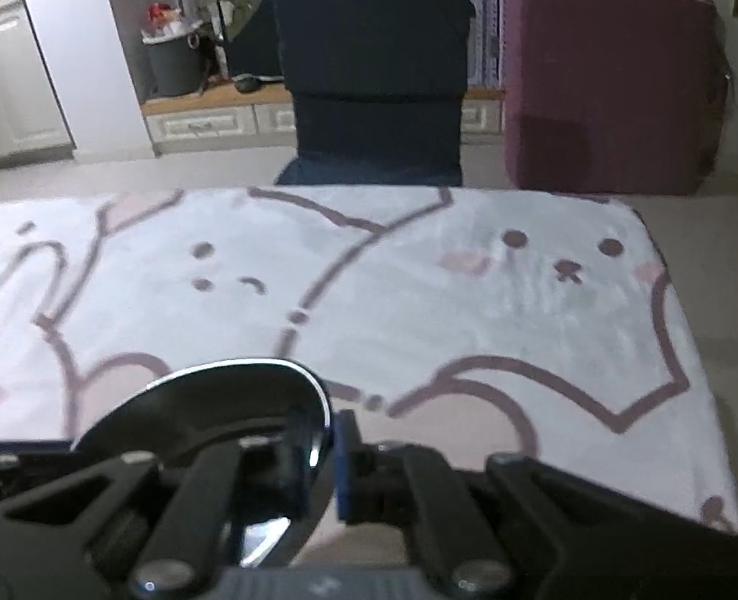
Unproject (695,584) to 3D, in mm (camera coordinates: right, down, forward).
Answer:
(41, 34, 49)

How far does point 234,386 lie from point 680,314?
0.363 meters

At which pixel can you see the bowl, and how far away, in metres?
(215,401), 0.189 metres

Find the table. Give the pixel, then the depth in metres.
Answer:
(431,300), 0.415 metres

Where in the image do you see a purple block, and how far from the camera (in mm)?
[610,85], 1573 mm

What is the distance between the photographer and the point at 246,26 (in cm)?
189.7

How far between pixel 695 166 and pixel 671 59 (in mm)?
473

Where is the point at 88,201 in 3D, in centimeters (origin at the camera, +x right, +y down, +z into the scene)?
(-33.1, -11.8, 56.3)

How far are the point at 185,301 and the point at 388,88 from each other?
2.615 feet

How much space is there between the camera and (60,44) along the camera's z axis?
1.849m

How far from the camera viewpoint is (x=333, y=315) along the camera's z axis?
41.2 cm

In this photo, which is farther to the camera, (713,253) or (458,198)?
(713,253)

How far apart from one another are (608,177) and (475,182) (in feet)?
1.663

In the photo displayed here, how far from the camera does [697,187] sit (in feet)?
6.096

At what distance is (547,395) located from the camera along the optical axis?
1.130ft

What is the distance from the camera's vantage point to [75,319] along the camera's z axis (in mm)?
425

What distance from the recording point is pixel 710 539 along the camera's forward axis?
58mm

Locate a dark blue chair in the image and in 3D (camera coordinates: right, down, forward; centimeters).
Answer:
(374, 77), at (1.6, -46.4, 105.2)

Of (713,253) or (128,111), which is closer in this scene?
(713,253)

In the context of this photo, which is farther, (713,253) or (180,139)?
(180,139)

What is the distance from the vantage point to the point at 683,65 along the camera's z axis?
151.4cm
